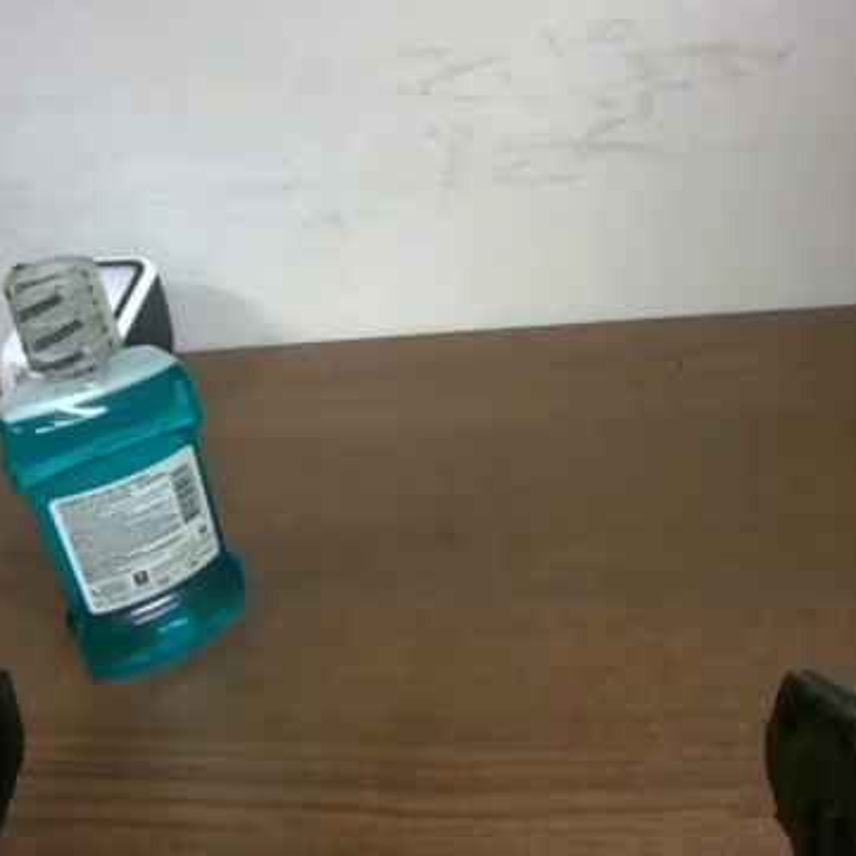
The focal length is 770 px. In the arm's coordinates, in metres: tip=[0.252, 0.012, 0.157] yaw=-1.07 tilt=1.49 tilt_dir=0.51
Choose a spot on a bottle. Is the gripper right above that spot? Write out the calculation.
Bottle: at (98, 424)
Spot straight below the gripper: below the image
Error right in the image ≈ -0.112 m
Error up in the image ≈ 0.178 m
Image right, in the arm's axes = (cos(yaw), sin(yaw)) = (cos(-1.07), sin(-1.07)) = (0.480, -0.877)
Image up, in the arm's axes = (-sin(yaw), cos(yaw)) = (0.877, 0.480)
Move = error right × image right + error up × image up = -0.112 × (0.480, -0.877) + 0.178 × (0.877, 0.480) = (0.102, 0.184) m
New position = tip + move = (0.252, 0.012) + (0.102, 0.184) = (0.354, 0.196) m
Distance to move = √(0.102² + 0.184²) = 0.210 m
Lined up (within 0.02 m)? 0.210 ≥ 0.02, so no
